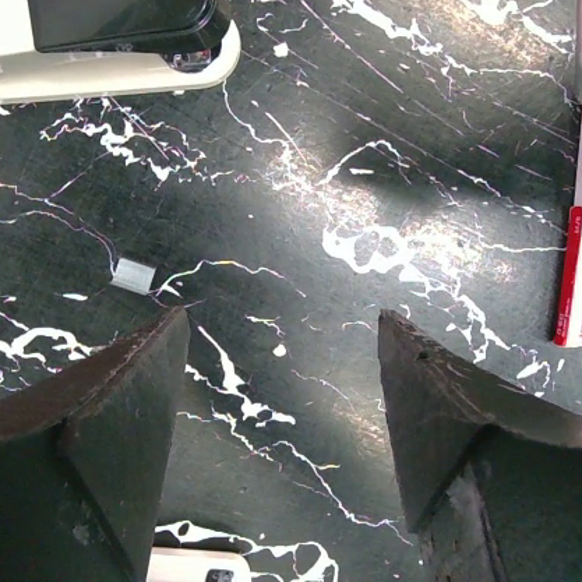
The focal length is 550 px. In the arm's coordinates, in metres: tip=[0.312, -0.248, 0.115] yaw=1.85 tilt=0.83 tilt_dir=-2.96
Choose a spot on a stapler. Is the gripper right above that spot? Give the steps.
Stapler: at (46, 20)
Spot straight below the gripper: (257, 284)
Error right in the image ≈ -0.076 m
Error up in the image ≈ 0.096 m
Image right, in the arm's axes = (cos(yaw), sin(yaw)) = (cos(1.85), sin(1.85)) = (-0.276, 0.961)
Image up, in the arm's axes = (-sin(yaw), cos(yaw)) = (-0.961, -0.276)
Move = error right * image right + error up * image up = -0.076 * (-0.276, 0.961) + 0.096 * (-0.961, -0.276) = (-0.071, -0.100) m
Goal = tip + move = (0.312, -0.248) + (-0.071, -0.100) = (0.241, -0.348) m
Length of the move = sqrt((-0.071)^2 + (-0.100)^2) = 0.123 m
Lined up (within 0.02 m)? 0.123 >= 0.02, so no
